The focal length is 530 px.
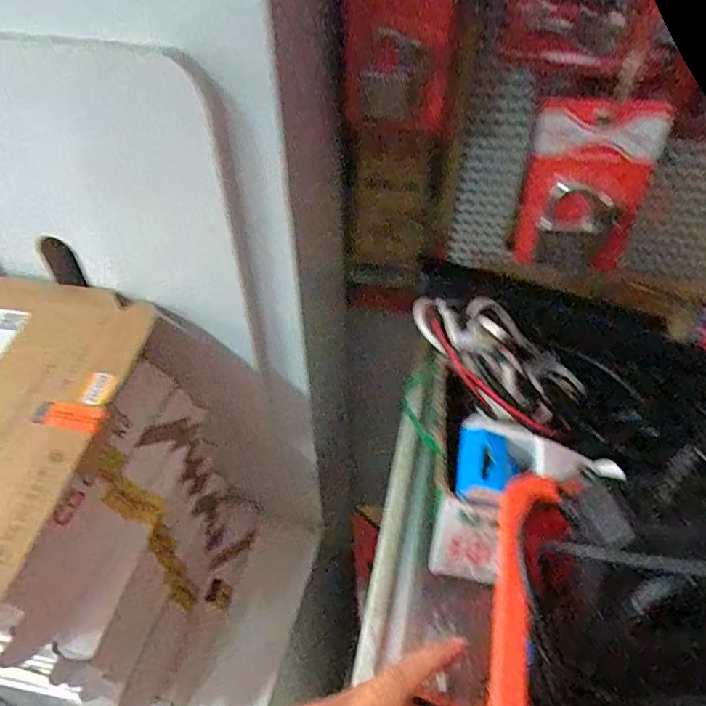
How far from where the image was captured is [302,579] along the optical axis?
74.3 centimetres

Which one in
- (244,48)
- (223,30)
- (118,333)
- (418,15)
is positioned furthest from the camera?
(118,333)

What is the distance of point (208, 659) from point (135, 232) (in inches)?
20.62

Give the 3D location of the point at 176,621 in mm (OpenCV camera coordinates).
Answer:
(-200, 304, 605)

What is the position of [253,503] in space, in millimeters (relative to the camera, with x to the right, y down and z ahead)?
(-129, 197, 697)

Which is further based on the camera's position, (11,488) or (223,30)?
(11,488)

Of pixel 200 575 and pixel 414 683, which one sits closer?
pixel 414 683

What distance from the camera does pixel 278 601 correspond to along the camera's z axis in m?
0.73

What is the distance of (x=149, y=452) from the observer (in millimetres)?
518

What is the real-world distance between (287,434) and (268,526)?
147 mm

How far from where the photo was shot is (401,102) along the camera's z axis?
0.46 m

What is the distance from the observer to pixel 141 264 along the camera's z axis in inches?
22.88

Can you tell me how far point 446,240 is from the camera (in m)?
0.60

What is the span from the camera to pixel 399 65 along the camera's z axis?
16.61 inches

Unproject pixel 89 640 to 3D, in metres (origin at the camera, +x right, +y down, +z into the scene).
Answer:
(-0.212, 0.232, 0.430)

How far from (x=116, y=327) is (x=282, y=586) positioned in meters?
0.46

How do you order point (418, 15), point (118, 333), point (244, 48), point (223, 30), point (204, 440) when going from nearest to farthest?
point (223, 30) < point (244, 48) < point (418, 15) < point (118, 333) < point (204, 440)

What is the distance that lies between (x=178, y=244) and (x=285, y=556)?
440 millimetres

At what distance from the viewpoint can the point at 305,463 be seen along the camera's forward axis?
0.70 meters

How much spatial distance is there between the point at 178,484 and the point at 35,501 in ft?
0.70

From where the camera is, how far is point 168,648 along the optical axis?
590 mm

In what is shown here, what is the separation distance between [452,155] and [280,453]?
40.1 centimetres
